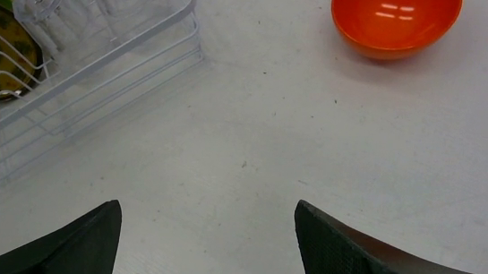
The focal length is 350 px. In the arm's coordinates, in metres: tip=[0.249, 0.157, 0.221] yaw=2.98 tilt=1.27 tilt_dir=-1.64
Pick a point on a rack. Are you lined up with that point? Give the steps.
Rack: pixel (13, 132)
Going straight down, the gripper lands at: (270, 253)
Gap right in the image ≈ -0.338 m
Gap up in the image ≈ 0.170 m
Image right, in the arm's axes = (cos(yaw), sin(yaw)) = (cos(2.98), sin(2.98)) = (-0.987, 0.161)
Image up, in the arm's axes = (-sin(yaw), cos(yaw)) = (-0.161, -0.987)
Move = gap right × image right + gap up × image up = -0.338 × (-0.987, 0.161) + 0.170 × (-0.161, -0.987) = (0.306, -0.222) m
Goal = tip + move = (0.249, 0.157) + (0.306, -0.222) = (0.555, -0.065) m
Distance to move = √(0.306² + (-0.222)²) = 0.378 m
Lined up (within 0.02 m)? 0.378 ≥ 0.02, so no
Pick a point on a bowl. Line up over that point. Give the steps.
Bowl: pixel (395, 4)
Going straight down, the gripper lands at: (270, 253)
Gap right in the image ≈ 0.147 m
Gap up in the image ≈ 0.239 m
Image right, in the arm's axes = (cos(yaw), sin(yaw)) = (cos(2.98), sin(2.98)) = (-0.987, 0.161)
Image up, in the arm's axes = (-sin(yaw), cos(yaw)) = (-0.161, -0.987)
Move = gap right × image right + gap up × image up = 0.147 × (-0.987, 0.161) + 0.239 × (-0.161, -0.987) = (-0.184, -0.212) m
Goal = tip + move = (0.249, 0.157) + (-0.184, -0.212) = (0.065, -0.055) m
Distance to move = √((-0.184)² + (-0.212)²) = 0.281 m
Lined up already (within 0.02 m)? 0.281 ≥ 0.02, so no
